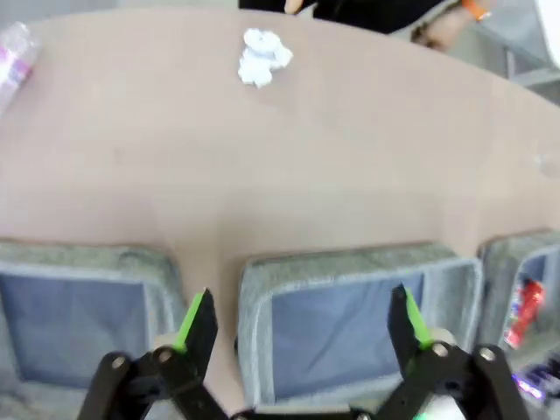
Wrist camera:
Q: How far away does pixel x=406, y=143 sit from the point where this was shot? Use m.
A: Approximately 0.381 metres.
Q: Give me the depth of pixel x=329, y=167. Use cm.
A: 35.9 centimetres from the camera.
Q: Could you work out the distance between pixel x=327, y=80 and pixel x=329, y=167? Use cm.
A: Straight line: 10.4 centimetres.
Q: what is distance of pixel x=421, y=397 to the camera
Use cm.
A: Somewhere near 7.4 centimetres.
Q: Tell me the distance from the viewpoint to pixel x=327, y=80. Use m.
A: I'd estimate 0.349 metres.
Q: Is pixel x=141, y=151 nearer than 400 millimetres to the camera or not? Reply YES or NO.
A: YES.
